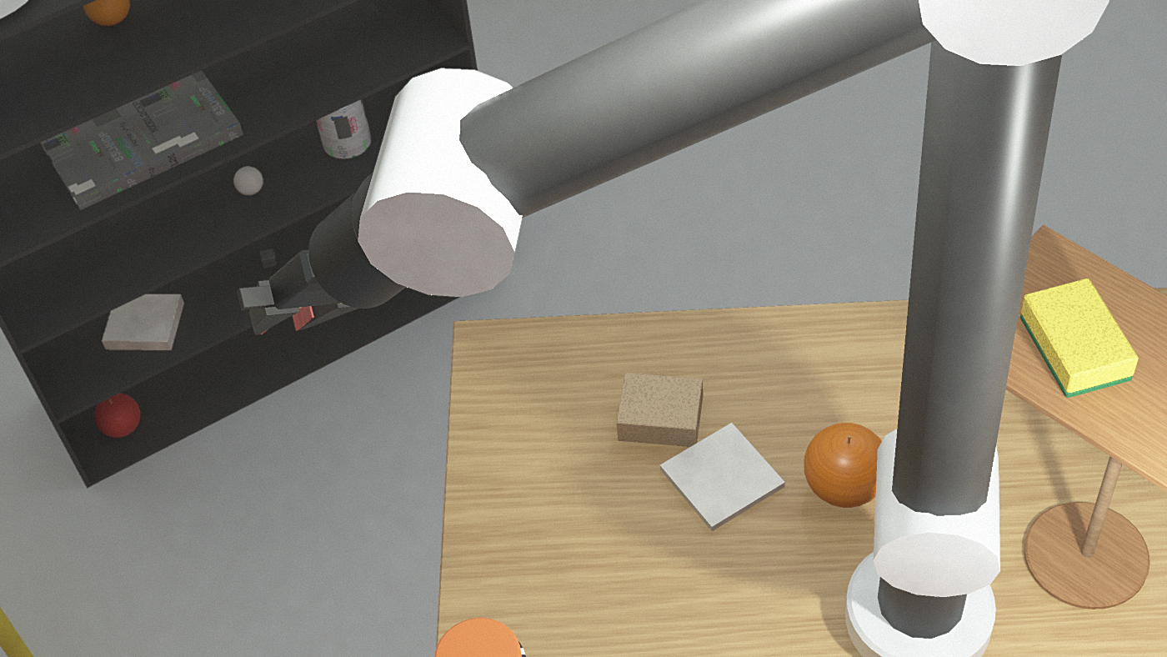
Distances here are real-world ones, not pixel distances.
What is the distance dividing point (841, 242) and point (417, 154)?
6.255ft

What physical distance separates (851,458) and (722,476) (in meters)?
0.137

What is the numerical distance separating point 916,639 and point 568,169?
664 millimetres

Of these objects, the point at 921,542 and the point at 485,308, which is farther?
the point at 485,308

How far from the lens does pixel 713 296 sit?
2826 mm

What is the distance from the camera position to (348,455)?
267.7 cm

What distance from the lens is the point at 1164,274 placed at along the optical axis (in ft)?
9.155

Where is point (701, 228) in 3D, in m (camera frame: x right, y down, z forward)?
(0.202, -0.170, 2.921)

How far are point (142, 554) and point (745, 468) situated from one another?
1264mm

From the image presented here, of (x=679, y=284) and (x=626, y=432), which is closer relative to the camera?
(x=626, y=432)

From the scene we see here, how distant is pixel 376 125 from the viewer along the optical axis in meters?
2.636

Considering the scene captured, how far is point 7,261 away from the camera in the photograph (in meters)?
2.285

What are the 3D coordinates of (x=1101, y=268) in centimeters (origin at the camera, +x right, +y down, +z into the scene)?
(43.2, -5.0, 142.6)

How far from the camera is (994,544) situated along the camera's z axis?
1.353 metres

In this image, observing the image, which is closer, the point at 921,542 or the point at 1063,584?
the point at 921,542

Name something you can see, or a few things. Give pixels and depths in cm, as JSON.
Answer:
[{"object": "sponge", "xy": [1078, 338], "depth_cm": 134.6}, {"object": "tile", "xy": [722, 476], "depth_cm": 165.1}]

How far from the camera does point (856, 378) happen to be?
172.4 centimetres

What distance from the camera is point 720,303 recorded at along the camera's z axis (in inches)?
110.89
